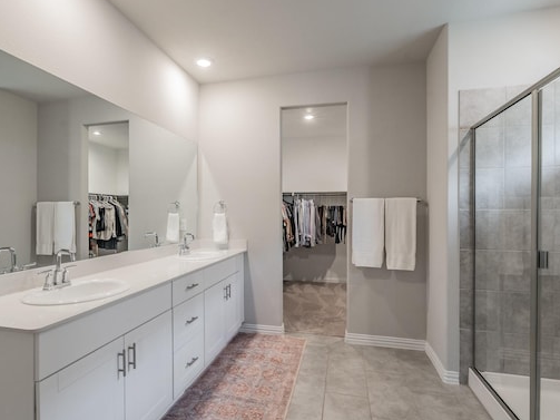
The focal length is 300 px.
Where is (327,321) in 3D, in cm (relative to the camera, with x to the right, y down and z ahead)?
(54, 128, 348)

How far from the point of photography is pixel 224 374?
2.25m

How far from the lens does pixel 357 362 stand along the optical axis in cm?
255

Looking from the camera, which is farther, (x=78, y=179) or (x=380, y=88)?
(x=380, y=88)

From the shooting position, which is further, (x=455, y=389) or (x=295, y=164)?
(x=295, y=164)

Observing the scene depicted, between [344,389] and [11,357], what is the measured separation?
1962mm

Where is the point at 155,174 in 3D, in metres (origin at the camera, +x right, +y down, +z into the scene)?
(-1.07, -0.30, 2.53)

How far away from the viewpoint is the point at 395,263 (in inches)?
110

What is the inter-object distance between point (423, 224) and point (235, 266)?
1789 mm

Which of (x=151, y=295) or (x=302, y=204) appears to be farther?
(x=302, y=204)

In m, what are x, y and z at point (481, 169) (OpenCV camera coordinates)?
(1.41, -0.28, 2.21)

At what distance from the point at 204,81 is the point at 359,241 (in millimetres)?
2291

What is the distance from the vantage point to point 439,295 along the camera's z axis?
2446 mm

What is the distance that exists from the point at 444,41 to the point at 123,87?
2.40 m

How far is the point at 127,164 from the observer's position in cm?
220

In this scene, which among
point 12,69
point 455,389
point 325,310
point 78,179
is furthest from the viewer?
point 325,310

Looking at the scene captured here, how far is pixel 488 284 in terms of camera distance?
2188 millimetres

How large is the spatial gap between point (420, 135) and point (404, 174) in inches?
14.7

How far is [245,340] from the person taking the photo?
2.91m

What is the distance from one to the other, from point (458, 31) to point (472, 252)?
5.27 feet

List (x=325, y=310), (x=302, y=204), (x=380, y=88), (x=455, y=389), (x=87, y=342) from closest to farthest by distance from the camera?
(x=87, y=342) < (x=455, y=389) < (x=380, y=88) < (x=325, y=310) < (x=302, y=204)

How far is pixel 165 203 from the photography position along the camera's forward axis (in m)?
2.65

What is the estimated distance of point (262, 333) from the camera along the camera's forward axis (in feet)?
10.1
